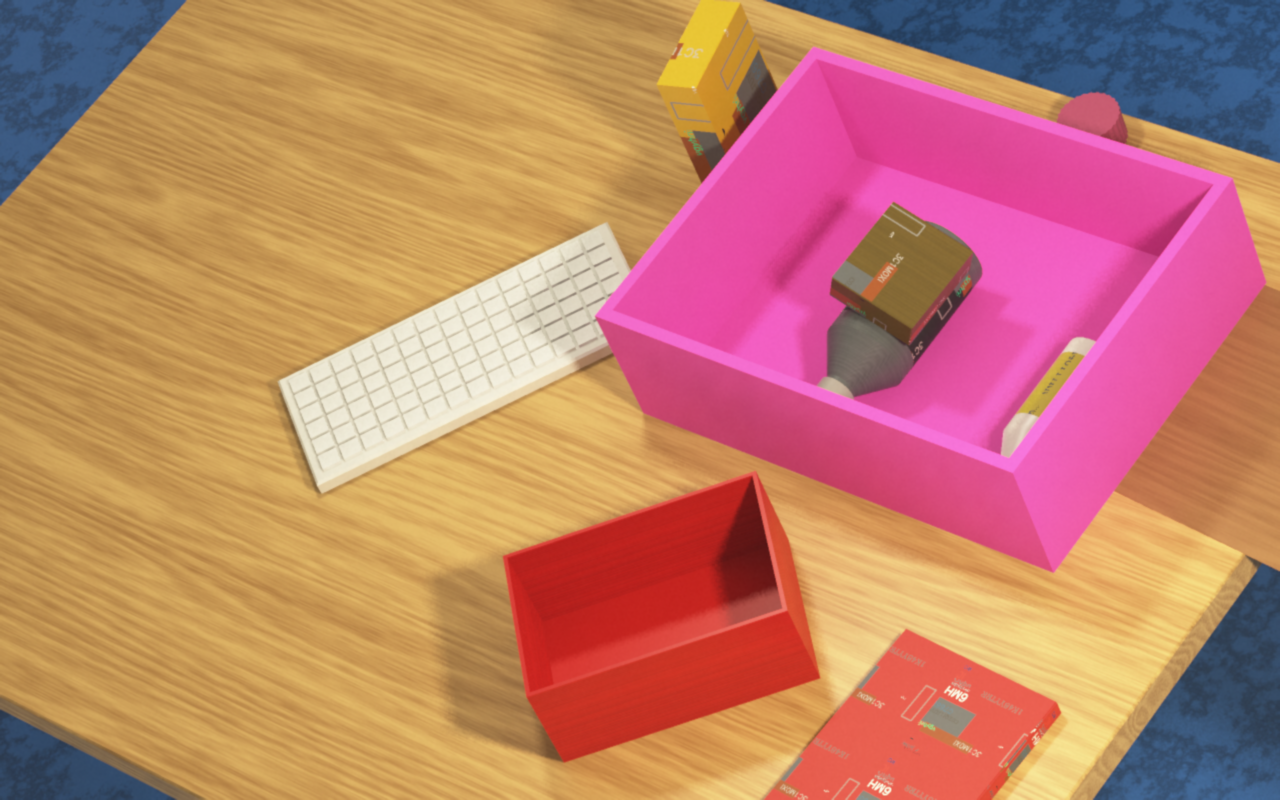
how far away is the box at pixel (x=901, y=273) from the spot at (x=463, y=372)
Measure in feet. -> 1.3 ft.
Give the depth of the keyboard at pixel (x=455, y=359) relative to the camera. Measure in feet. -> 11.5 ft.
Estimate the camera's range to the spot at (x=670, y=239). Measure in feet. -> 11.0 ft.
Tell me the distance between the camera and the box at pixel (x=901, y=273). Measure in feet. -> 10.8 ft.
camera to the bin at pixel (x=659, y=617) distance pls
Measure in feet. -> 10.7 ft.
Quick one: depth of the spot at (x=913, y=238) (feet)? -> 10.8 ft.
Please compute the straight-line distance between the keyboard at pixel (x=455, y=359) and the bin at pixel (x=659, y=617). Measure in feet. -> 1.1 ft.
